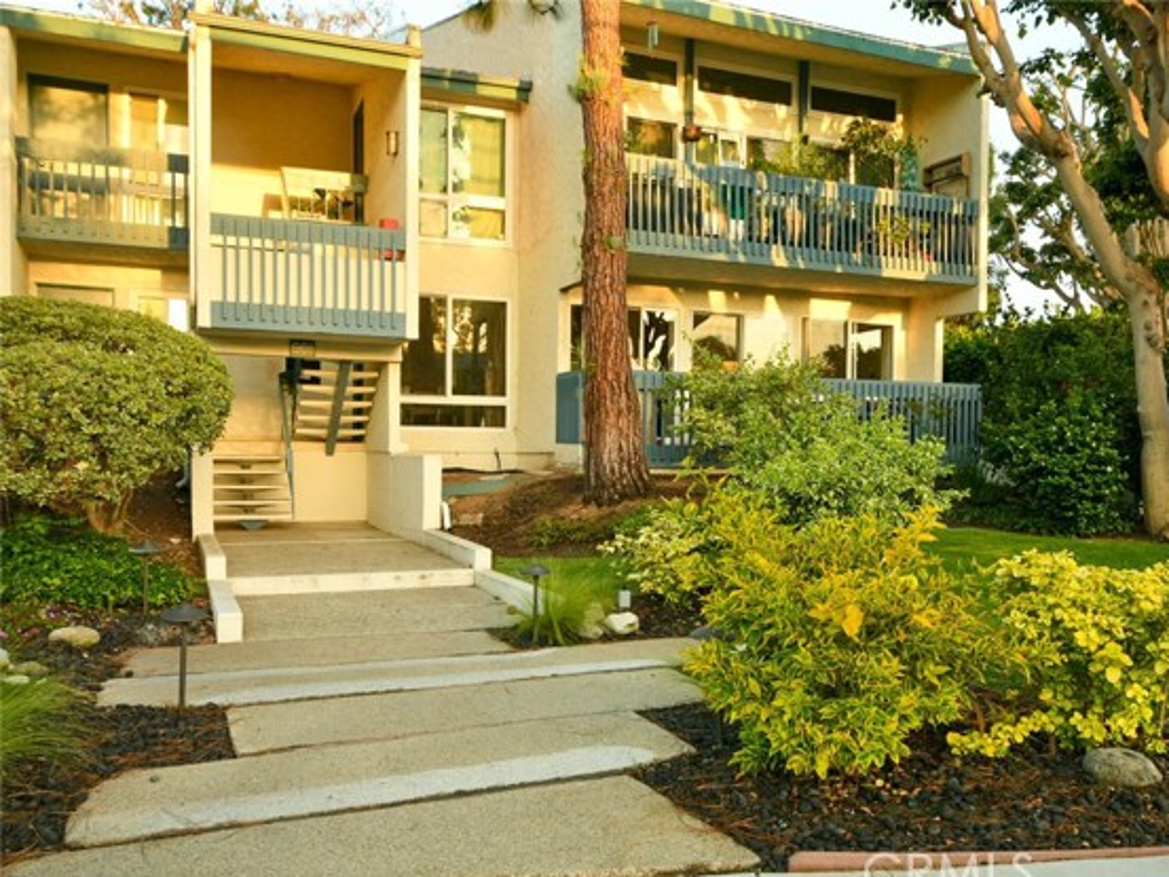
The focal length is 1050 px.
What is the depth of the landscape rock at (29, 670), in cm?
644.1
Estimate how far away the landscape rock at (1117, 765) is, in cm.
482.4
